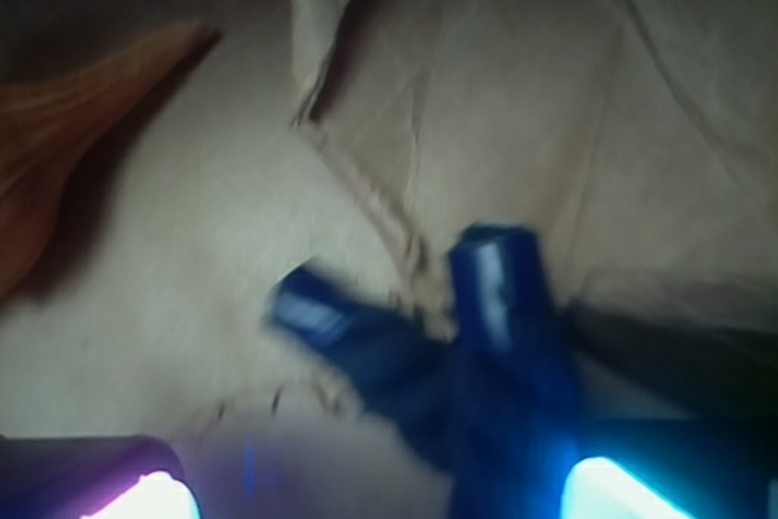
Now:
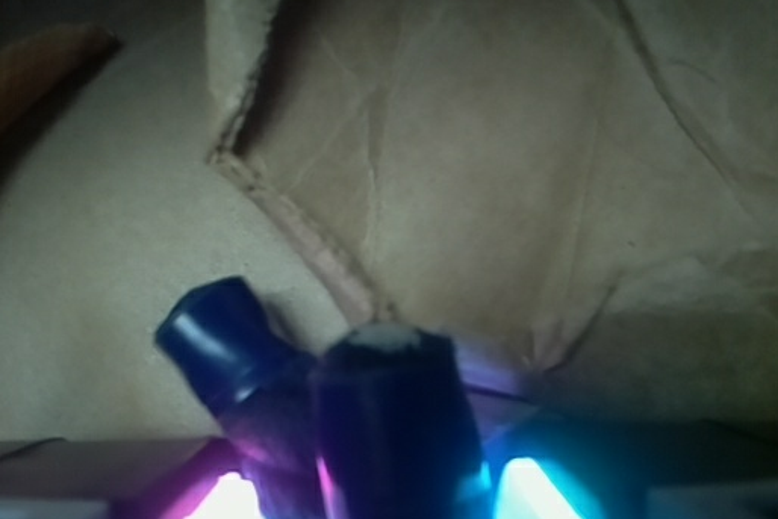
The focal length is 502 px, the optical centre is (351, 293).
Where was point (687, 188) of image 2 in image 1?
[680, 153]
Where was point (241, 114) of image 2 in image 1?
[315, 91]
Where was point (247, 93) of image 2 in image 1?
[320, 75]
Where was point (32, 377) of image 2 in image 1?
[154, 296]
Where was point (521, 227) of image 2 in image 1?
[535, 185]
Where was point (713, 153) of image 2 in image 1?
[704, 123]
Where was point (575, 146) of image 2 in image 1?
[584, 117]
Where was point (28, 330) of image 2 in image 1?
[150, 261]
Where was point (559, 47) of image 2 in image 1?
[574, 34]
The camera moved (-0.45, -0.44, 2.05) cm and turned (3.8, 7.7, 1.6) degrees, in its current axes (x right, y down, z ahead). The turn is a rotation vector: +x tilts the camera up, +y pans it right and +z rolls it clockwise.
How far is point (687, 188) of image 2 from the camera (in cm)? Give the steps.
In image 1: (680, 153)
Lens distortion: too large to triangulate
Depth by eye ≈ 6.8 cm
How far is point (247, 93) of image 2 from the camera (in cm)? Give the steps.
In image 1: (320, 75)
Lens distortion: small
With the camera's turn undone = (320, 75) rotated by (-3.8, -7.7, -1.6) degrees = (247, 112)
Disparity in y = 112 - 93 = 19 px
Pixels from centre = 112 - 293 = -181 px
Depth = (focal length × move down - pixels from centre × move ahead) / disparity = (502 × (-0.44) - (-181) × 2.05) / 19 = (-220.88 - (-371.05)) / 19 = 150.17 / 19 = 7.9 cm
